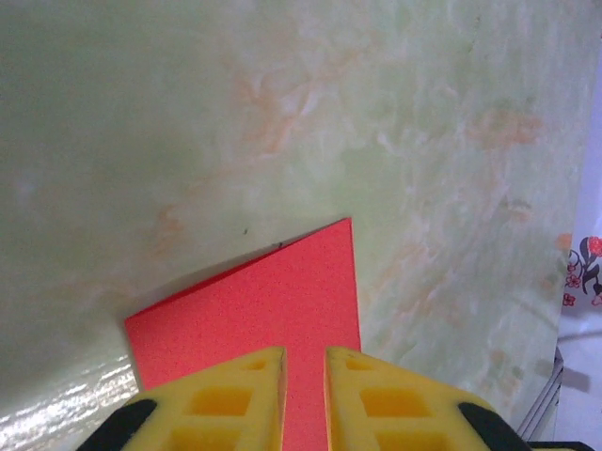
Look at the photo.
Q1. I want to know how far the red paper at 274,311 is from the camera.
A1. Approximately 14.0 cm

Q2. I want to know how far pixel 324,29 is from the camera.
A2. Approximately 13.7 cm

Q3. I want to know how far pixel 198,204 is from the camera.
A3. Approximately 11.2 cm

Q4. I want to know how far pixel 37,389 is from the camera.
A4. Approximately 8.9 cm

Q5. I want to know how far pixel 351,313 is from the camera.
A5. Approximately 17.4 cm

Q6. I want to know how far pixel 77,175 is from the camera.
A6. Approximately 8.9 cm

